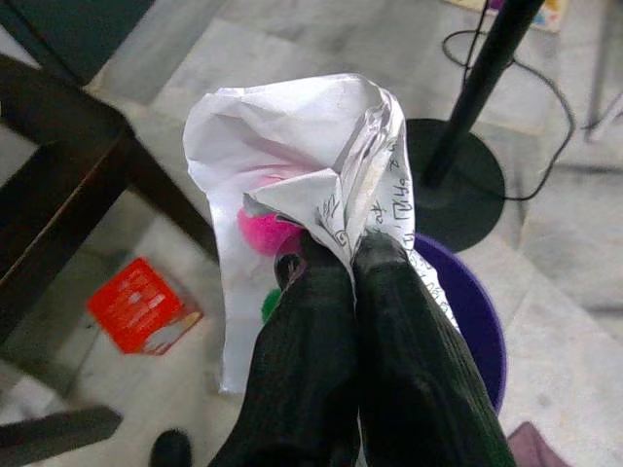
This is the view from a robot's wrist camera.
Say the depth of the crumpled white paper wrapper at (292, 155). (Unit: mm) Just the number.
98
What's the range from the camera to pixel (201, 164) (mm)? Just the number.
101
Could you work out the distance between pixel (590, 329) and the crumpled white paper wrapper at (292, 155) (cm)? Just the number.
78.9
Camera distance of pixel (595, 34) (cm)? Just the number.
86.1
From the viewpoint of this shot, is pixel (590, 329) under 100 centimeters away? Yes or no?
Yes.
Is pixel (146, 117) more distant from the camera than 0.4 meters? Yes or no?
Yes.
